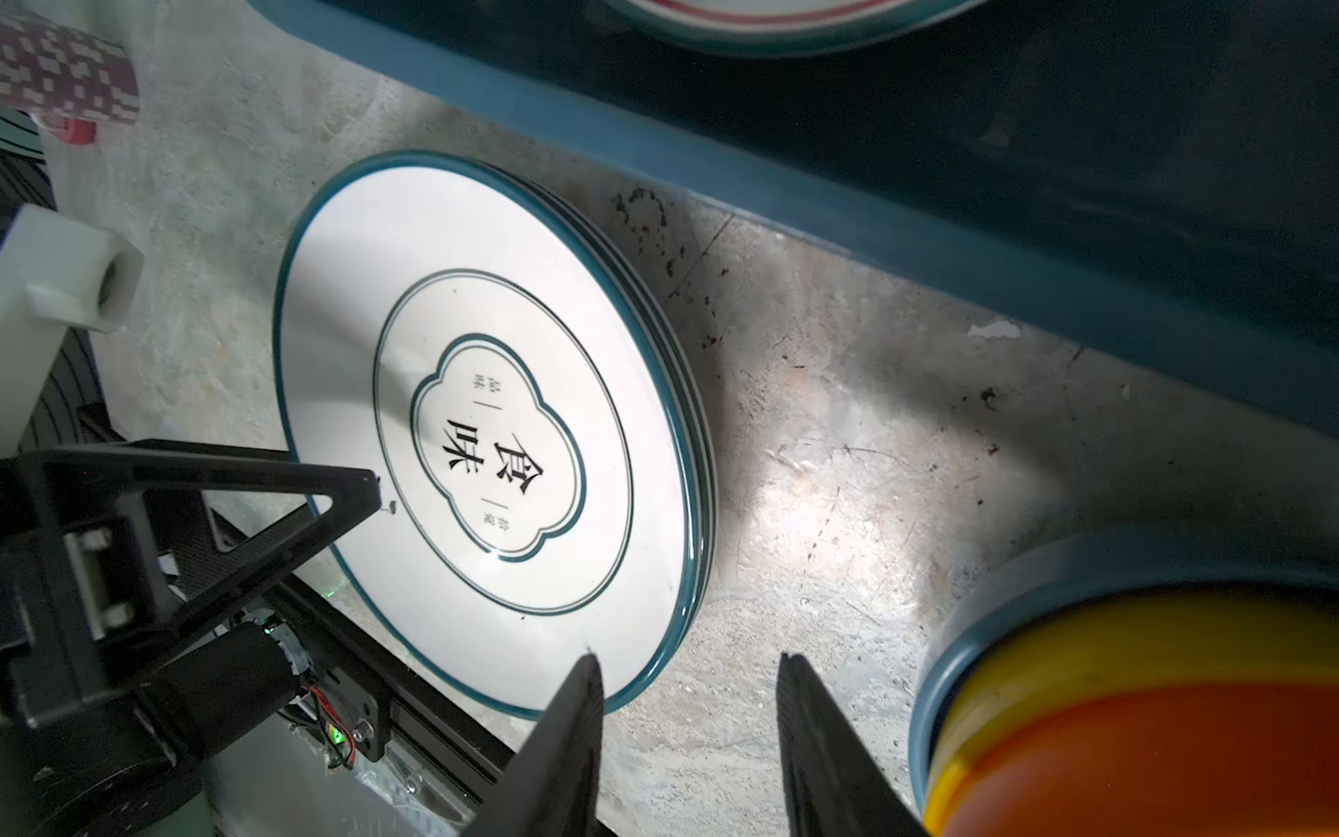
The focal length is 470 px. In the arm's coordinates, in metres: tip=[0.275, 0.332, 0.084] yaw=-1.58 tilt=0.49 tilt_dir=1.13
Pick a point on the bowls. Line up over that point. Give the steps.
Bowls: at (1160, 724)
Spot straight below the gripper: (780, 512)
Error right in the image: about 0.073 m
Error up in the image: about 0.016 m (measured parallel to the ground, though from here the point appears below the landing spot)
Image right, in the arm's axes = (cos(yaw), sin(yaw)) = (cos(-1.58), sin(-1.58)) = (-0.009, -1.000)
Image up, in the arm's axes = (-sin(yaw), cos(yaw)) = (1.000, -0.009)
Move = error right * image right + error up * image up = 0.073 * (-0.009, -1.000) + 0.016 * (1.000, -0.009) = (0.015, -0.073) m
New position = tip + move = (0.275, 0.332) + (0.015, -0.073) = (0.290, 0.259) m
Length of the move = sqrt(0.015^2 + (-0.073)^2) = 0.075 m
Lined up to begin with (within 0.02 m)? 0.075 >= 0.02, so no
